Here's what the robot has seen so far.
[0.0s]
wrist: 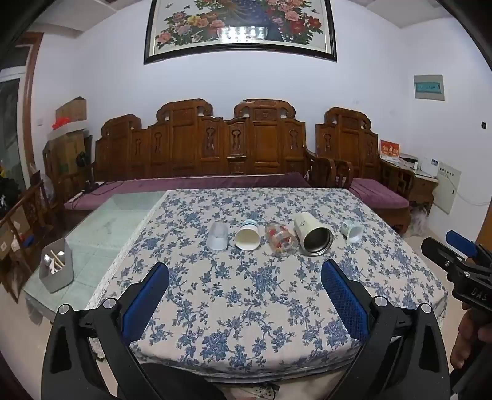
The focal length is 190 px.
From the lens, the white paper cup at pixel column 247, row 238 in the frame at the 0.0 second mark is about 20 inches away.
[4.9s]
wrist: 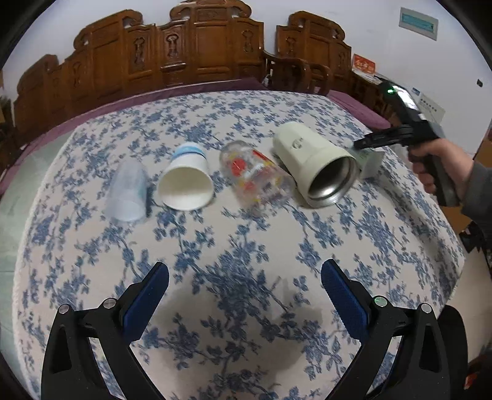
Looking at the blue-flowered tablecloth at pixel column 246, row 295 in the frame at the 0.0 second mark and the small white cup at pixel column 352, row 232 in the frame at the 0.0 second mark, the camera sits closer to the blue-flowered tablecloth.
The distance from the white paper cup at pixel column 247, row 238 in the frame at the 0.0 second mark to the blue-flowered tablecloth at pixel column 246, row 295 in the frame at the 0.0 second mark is 7 inches.
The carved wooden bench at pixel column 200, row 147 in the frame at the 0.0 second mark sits 61 inches from the camera.
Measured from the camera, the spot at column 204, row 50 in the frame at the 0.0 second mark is 48 inches away.
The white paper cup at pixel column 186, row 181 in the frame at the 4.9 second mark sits 9 inches from the camera.
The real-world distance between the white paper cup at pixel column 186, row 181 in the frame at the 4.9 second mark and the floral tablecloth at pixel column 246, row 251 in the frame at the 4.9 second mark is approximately 4 inches.
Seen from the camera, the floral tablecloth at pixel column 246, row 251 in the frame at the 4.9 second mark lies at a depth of 9 inches.
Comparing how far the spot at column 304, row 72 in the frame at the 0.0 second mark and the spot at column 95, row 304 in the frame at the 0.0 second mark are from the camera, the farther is the spot at column 304, row 72 in the frame at the 0.0 second mark.
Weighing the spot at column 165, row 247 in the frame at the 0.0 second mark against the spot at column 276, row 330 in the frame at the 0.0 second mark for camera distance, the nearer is the spot at column 276, row 330 in the frame at the 0.0 second mark.
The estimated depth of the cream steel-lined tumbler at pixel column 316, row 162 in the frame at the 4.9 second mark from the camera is 8 inches.
